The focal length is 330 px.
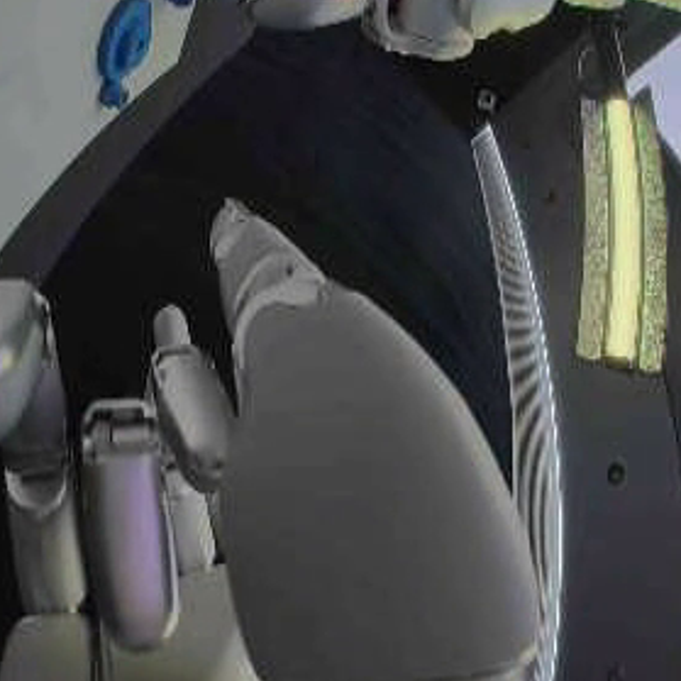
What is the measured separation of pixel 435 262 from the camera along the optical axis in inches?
59.60

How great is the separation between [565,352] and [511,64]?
2.156 m

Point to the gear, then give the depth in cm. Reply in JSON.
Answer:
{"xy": [125, 37], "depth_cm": 17.6}

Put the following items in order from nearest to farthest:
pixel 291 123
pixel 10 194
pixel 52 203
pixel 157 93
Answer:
pixel 10 194 → pixel 52 203 → pixel 157 93 → pixel 291 123

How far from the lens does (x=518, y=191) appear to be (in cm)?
224.0

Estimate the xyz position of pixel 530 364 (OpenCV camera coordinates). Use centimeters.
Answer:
(102.1, 8.7, 165.2)

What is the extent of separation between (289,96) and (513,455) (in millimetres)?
1651

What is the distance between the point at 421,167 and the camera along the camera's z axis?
182.3cm

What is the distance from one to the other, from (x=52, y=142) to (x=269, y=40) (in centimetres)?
158.7

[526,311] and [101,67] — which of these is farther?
[526,311]

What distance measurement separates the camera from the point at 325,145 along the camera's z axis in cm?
127.4

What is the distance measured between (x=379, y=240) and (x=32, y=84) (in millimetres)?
1212

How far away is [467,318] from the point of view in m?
1.554

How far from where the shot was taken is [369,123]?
1612 millimetres

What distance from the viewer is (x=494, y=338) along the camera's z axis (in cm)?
170.2

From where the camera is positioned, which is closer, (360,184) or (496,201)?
(360,184)

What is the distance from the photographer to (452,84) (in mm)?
2700

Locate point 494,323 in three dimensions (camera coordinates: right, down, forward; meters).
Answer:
(0.852, -0.083, 1.768)
